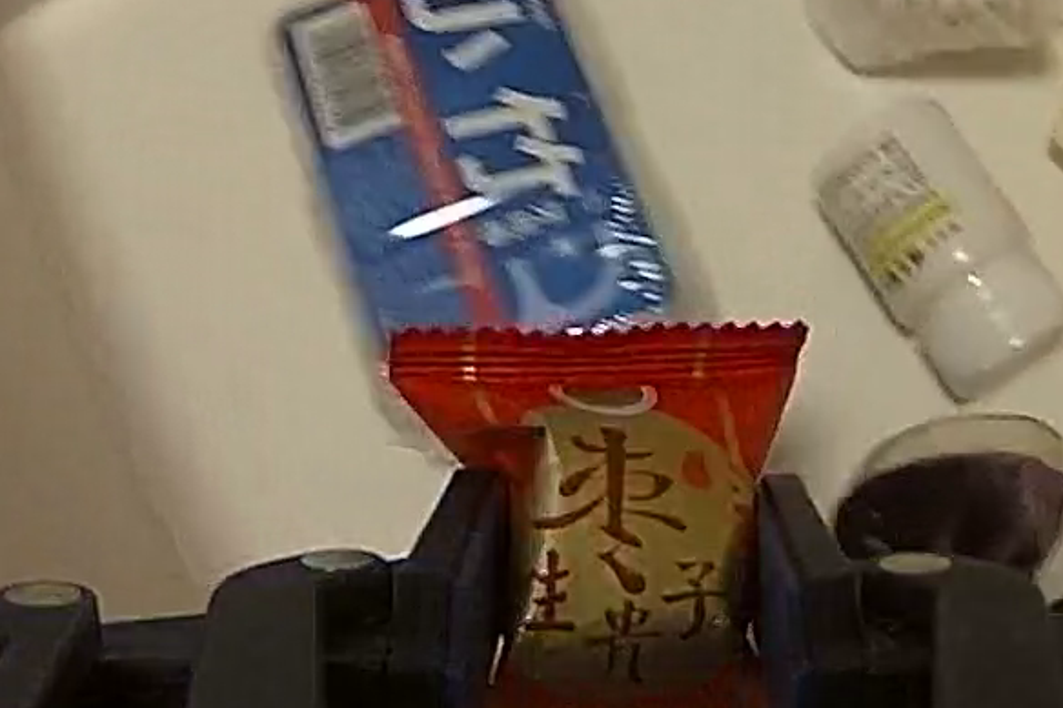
As the camera sees it, getting the small white bottle @ <943, 252> to the red snack packet @ <597, 468> takes a move of 0.054 metres to the left, 0.017 metres down and 0.089 metres back.
Since the small white bottle won't move, the blue pack must go to the right in the image to meet it.
Camera depth of the red snack packet relative to the blue pack: closer.
In image terms, the vertical direction the red snack packet must move to reach the blue pack is up.
